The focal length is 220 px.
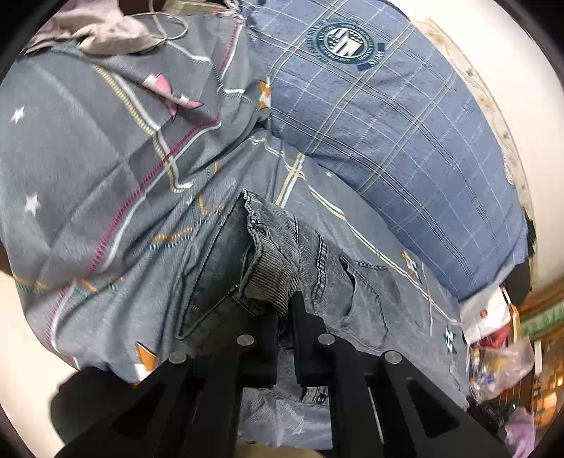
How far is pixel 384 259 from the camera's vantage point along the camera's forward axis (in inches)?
15.67

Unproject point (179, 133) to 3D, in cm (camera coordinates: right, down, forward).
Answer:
(-11.2, -11.9, 20.1)

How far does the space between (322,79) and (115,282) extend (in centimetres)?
47.5

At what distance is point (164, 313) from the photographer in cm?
16.0

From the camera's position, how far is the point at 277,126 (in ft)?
1.41

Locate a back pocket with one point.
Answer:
(363, 296)

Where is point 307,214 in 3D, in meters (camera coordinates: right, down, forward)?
(0.039, -0.041, 0.326)

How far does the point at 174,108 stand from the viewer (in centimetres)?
18.4

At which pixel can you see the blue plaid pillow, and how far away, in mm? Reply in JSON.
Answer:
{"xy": [405, 120], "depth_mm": 374}

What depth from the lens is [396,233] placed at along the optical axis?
0.54 m

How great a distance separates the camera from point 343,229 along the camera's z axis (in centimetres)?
35.8

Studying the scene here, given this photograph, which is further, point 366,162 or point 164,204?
point 366,162

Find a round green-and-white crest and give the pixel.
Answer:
[344, 41]

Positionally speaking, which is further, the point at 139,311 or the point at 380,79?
the point at 380,79

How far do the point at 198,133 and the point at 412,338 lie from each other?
489 millimetres

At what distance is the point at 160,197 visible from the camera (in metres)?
0.19

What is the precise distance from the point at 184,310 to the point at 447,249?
2.310 ft

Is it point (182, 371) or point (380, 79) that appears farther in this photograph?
point (380, 79)

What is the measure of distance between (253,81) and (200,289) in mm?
339

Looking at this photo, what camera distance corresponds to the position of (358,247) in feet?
1.18
